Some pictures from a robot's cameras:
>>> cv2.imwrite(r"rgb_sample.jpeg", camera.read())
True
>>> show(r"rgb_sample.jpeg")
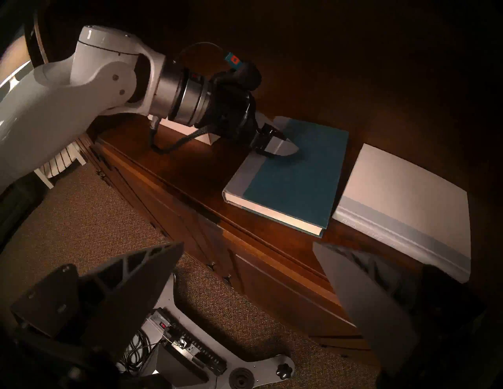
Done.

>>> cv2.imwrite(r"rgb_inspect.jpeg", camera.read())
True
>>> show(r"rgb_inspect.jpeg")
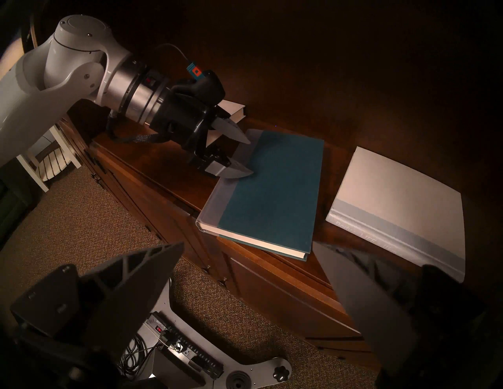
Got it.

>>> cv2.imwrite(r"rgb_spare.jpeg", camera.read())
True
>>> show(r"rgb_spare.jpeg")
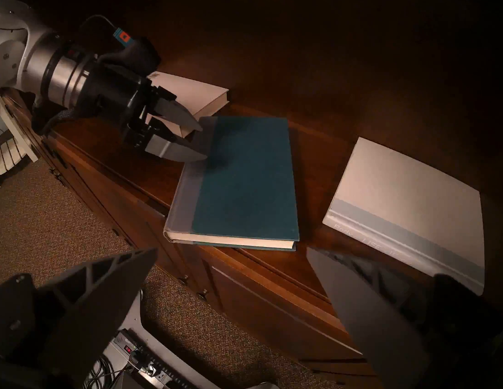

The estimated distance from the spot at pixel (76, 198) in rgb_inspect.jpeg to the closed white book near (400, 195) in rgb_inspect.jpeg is 194.9 cm.
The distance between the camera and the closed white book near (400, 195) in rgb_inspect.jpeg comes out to 29.5 cm.
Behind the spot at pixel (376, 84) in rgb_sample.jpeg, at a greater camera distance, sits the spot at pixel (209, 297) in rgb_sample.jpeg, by 62.9 cm.
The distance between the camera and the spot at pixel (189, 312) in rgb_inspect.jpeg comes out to 87.2 cm.
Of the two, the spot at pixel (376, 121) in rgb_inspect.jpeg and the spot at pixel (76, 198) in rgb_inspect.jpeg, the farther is the spot at pixel (76, 198) in rgb_inspect.jpeg.
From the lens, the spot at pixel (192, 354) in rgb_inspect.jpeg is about 65.3 cm away.
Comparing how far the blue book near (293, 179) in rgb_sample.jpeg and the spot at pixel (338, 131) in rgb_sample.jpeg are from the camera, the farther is the spot at pixel (338, 131) in rgb_sample.jpeg.
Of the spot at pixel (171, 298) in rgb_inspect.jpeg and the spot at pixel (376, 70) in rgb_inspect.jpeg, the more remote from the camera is the spot at pixel (171, 298) in rgb_inspect.jpeg.
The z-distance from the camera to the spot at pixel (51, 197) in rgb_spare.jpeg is 123.1 cm.
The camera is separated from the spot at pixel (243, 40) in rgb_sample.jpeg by 36.4 cm.
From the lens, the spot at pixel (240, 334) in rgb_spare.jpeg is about 86.3 cm away.
